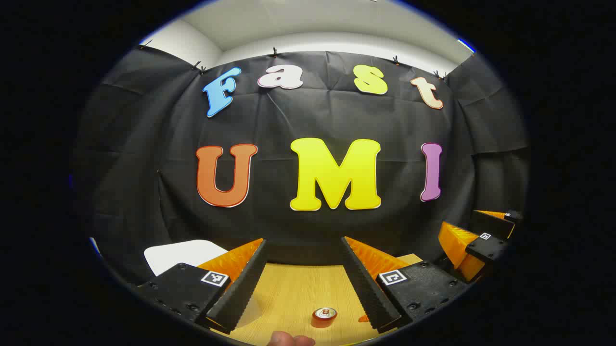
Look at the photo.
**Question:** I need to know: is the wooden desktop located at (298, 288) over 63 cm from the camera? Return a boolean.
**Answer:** False

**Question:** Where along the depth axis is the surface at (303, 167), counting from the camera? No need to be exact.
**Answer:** Approx. 52 cm.

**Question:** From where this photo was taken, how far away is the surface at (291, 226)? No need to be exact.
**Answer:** Approx. 52 cm.

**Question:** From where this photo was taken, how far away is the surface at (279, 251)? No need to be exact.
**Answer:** Approx. 53 cm.

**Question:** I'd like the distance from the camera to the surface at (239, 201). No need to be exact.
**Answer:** Approx. 53 cm.

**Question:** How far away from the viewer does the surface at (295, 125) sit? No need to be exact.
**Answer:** Approx. 55 cm.

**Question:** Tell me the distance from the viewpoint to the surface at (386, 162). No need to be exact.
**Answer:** Approx. 53 cm.

